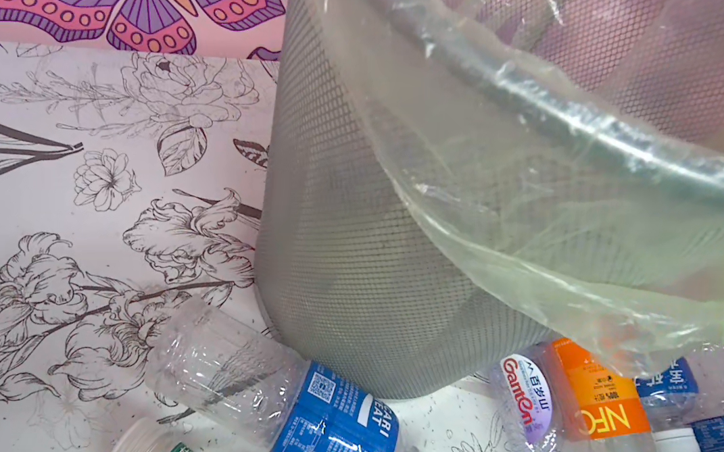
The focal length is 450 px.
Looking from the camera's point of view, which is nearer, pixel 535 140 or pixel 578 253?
pixel 535 140

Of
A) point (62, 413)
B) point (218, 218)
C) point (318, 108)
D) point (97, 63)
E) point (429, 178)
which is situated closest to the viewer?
point (429, 178)

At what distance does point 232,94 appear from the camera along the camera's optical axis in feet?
1.648

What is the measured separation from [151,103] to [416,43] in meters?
0.404

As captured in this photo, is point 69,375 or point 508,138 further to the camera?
point 69,375

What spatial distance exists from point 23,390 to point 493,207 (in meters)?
0.320

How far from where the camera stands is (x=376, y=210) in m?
0.196

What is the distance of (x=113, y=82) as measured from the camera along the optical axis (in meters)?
0.456

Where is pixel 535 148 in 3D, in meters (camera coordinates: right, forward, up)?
(0.046, 0.133, 0.019)

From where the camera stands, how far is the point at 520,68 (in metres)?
0.124

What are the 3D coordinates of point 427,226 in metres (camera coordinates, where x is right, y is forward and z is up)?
(0.023, 0.173, -0.001)

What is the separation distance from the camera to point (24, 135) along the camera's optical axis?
0.389 m

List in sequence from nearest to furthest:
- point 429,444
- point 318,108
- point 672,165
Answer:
point 672,165, point 318,108, point 429,444

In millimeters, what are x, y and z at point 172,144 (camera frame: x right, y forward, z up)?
(-188, 438, 74)

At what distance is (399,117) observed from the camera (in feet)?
0.493

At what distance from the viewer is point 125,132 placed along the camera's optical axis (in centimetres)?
42.6

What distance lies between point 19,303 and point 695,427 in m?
0.565

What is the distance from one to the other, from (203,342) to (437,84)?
280mm

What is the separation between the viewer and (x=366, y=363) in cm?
29.3

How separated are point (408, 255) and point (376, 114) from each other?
69 millimetres

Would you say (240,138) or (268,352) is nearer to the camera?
(268,352)

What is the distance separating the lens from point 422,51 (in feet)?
0.430

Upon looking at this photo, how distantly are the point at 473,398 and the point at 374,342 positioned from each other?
0.173 metres
